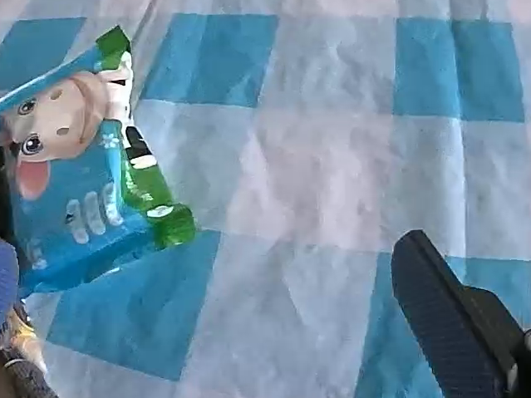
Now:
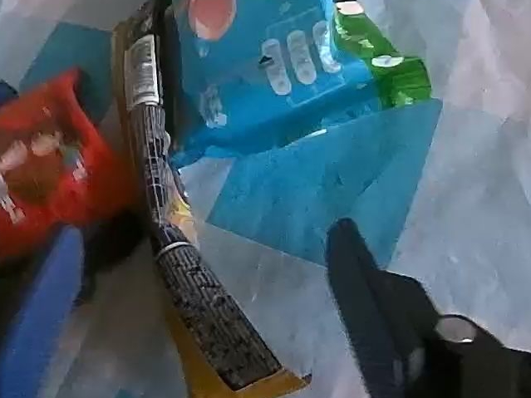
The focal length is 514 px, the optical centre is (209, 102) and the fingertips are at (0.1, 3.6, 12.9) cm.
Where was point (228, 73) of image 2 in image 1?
[44, 227]
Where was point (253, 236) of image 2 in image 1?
[81, 349]
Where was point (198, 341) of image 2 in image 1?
out of view
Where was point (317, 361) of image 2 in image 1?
out of view
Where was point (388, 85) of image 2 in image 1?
[161, 231]
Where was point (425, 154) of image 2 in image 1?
[208, 276]
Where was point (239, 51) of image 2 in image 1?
[51, 209]
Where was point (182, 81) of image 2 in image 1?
[14, 231]
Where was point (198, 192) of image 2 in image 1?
[38, 317]
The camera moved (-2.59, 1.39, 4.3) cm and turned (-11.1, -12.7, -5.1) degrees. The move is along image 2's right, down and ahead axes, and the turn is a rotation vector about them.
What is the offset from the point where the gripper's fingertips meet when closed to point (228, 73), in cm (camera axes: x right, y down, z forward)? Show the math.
In image 1: (44, 227)
Lens distortion: too large to triangulate
Depth ≈ 14.0 cm
Right of the camera = (x - centre x) * depth / focal length = (228 - 209) * 14.0 / 514 = 0.5 cm
Down from the camera = (y - centre y) * depth / focal length = (73 - 102) * 14.0 / 514 = -0.8 cm
From the fingertips = (right, down, depth) - fingertips = (0.5, -0.8, 14.0) - (0.1, 3.6, 12.9) = (0.4, -4.4, 1.1) cm
Would closing now pinch that exact spot? no
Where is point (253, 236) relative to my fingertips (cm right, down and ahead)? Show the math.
In image 1: (81, 349)
Lens distortion: too large to triangulate
Depth ≈ 14.2 cm
Right of the camera = (x - centre x) * depth / focal length = (253 - 209) * 14.2 / 514 = 1.2 cm
Down from the camera = (y - centre y) * depth / focal length = (236 - 102) * 14.2 / 514 = 3.7 cm
From the fingertips = (right, down, depth) - fingertips = (1.2, 3.7, 14.2) - (0.1, 3.6, 12.9) = (1.1, 0.1, 1.3) cm
Would closing now pinch that exact spot? maybe
